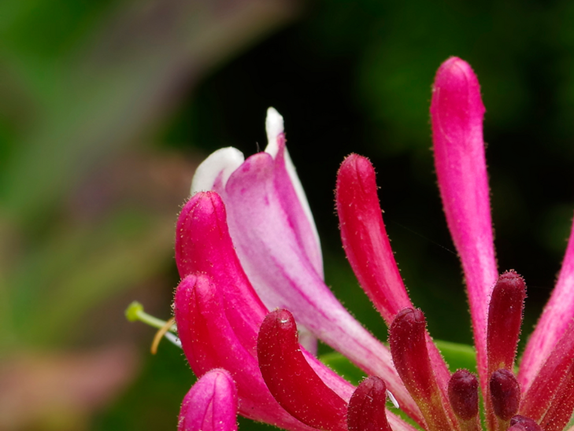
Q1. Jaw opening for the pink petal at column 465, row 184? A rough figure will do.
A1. It measures about 5mm.

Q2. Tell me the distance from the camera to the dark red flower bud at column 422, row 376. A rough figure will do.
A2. Depth: 181mm.

